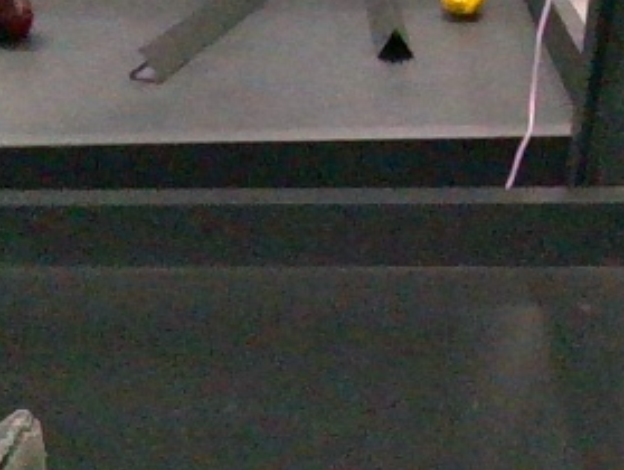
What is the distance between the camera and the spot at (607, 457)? That's 62.1 centimetres.
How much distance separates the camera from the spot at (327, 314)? I'd estimate 77.6 centimetres.
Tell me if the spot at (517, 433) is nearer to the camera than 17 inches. no
